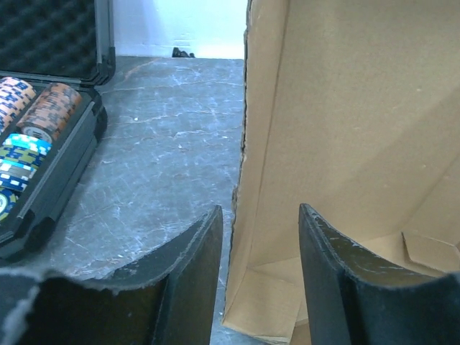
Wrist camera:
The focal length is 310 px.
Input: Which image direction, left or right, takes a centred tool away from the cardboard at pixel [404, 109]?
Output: Left
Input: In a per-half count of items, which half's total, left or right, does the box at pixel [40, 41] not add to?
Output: Right
